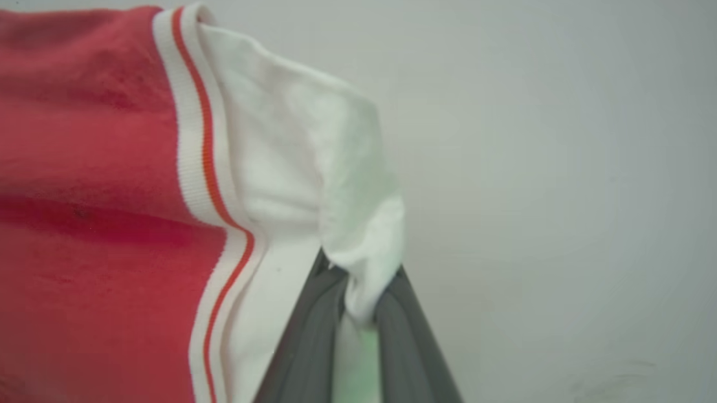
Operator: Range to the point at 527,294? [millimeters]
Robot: 214
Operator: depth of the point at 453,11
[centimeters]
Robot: 19.7
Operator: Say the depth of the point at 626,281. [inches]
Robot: 8.9
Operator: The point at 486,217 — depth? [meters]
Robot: 0.214
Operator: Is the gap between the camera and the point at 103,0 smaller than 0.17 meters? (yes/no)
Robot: No
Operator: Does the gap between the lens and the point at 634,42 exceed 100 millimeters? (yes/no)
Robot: Yes
